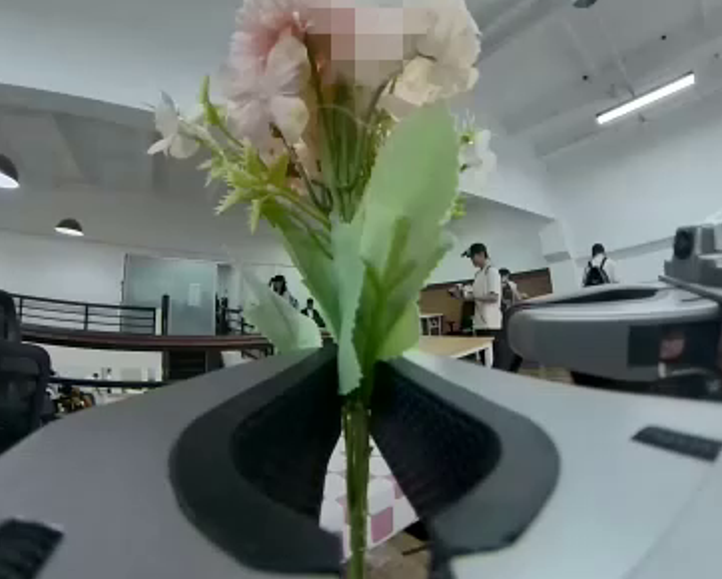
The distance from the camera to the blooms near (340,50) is 0.09 m.
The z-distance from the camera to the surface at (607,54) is 2.31 m.
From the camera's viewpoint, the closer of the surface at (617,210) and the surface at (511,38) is the surface at (511,38).
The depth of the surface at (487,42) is 2.29 m.
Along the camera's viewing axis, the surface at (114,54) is 0.85 m out.
